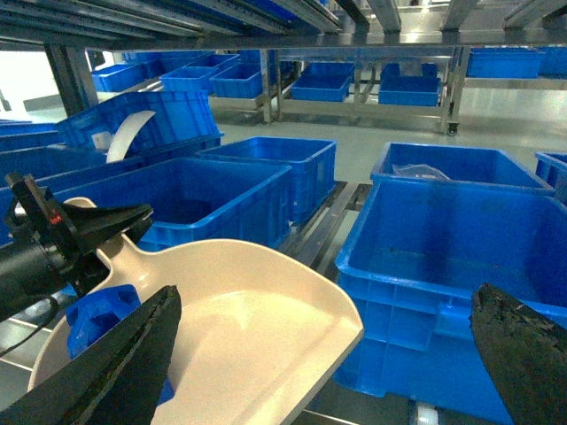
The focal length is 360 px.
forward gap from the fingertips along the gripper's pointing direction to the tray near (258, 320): 0.154 m
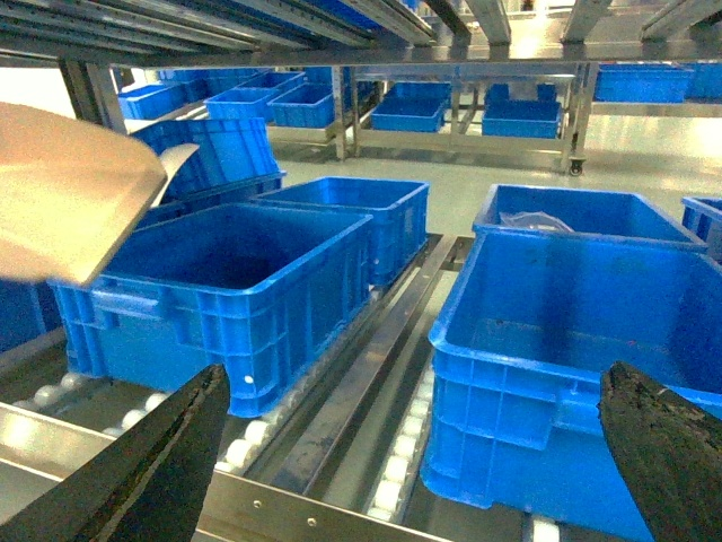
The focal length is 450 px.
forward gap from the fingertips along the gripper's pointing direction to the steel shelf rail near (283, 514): 0.177 m
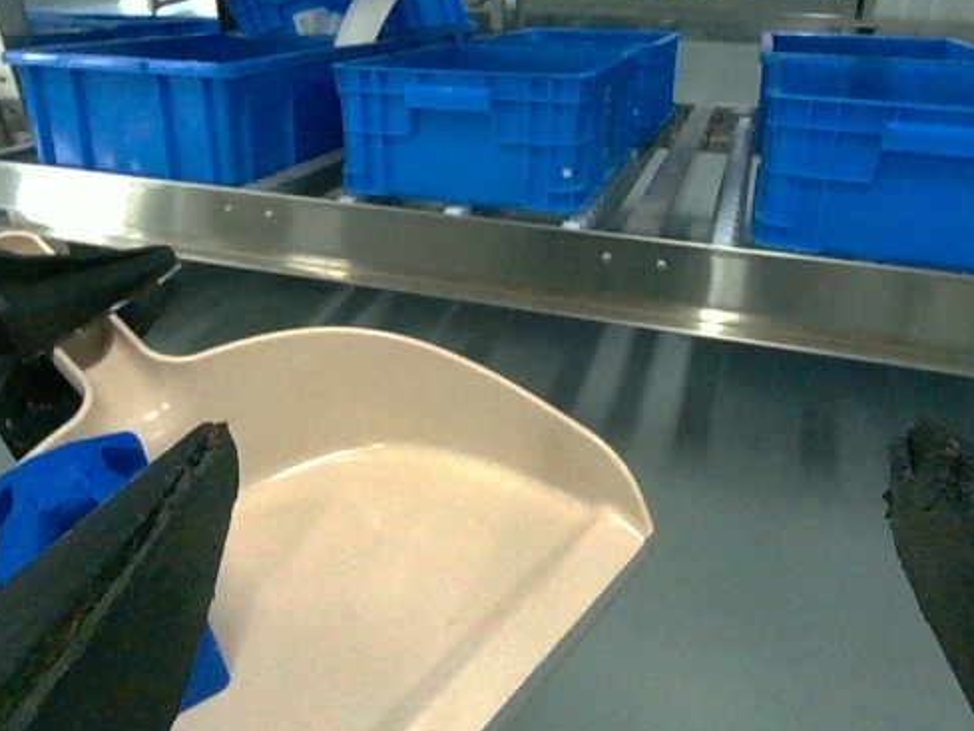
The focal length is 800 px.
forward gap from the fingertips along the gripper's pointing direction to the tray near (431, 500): 0.156 m
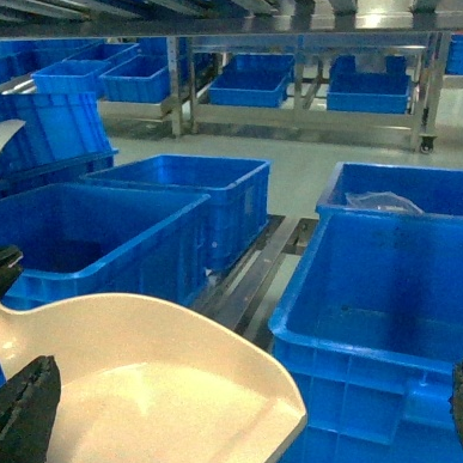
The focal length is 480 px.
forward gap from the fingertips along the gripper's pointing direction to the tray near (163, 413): 0.146 m
